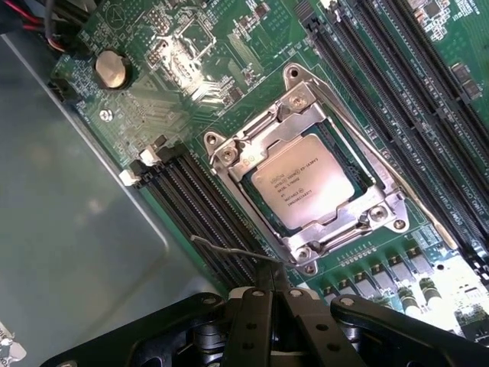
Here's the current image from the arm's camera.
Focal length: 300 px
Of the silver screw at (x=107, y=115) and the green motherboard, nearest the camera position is the green motherboard.
